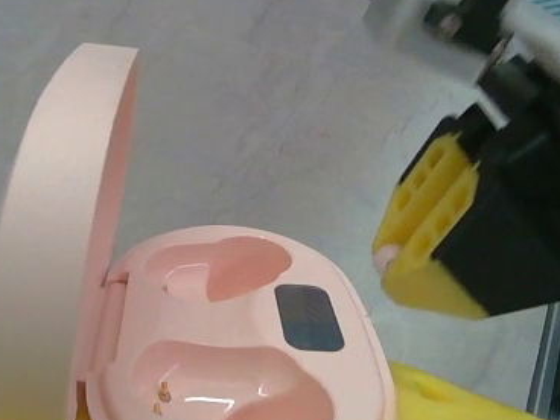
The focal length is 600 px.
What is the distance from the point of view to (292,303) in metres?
0.089

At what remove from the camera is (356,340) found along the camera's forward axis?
0.083 metres

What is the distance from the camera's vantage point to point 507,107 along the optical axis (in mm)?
221

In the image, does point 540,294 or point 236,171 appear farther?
point 236,171

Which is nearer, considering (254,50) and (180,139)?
(180,139)

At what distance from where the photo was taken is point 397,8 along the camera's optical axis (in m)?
0.189

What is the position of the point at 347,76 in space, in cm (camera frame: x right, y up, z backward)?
(6.5, 13.0, -58.2)

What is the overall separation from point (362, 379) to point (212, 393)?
19 millimetres

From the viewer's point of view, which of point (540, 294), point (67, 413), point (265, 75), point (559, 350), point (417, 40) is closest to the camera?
point (67, 413)

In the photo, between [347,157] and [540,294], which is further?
[347,157]

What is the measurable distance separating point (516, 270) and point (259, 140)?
29.1 cm

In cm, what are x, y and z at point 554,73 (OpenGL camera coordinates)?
(9.1, 4.5, -20.1)

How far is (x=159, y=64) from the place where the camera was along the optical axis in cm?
48.9

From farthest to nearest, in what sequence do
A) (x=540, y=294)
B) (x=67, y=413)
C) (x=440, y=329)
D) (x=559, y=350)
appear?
(x=559, y=350) > (x=440, y=329) > (x=540, y=294) > (x=67, y=413)

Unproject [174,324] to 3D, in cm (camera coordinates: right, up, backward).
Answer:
(-1.4, -1.6, -8.2)

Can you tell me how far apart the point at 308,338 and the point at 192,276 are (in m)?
0.026

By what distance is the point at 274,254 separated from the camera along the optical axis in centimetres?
10.4

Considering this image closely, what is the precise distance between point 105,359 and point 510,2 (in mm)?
162

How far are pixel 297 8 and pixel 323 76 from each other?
10.9 centimetres

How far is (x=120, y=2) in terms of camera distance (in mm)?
520

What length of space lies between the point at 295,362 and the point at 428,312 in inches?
14.95

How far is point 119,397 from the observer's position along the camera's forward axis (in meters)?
0.068

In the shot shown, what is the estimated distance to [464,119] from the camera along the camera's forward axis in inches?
9.79
